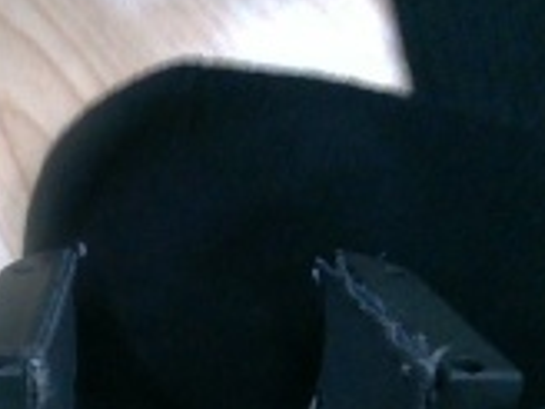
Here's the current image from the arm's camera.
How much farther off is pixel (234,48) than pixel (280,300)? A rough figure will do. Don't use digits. four centimetres
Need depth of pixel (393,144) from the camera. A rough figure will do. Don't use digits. eleven centimetres
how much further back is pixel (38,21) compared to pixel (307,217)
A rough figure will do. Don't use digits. three centimetres
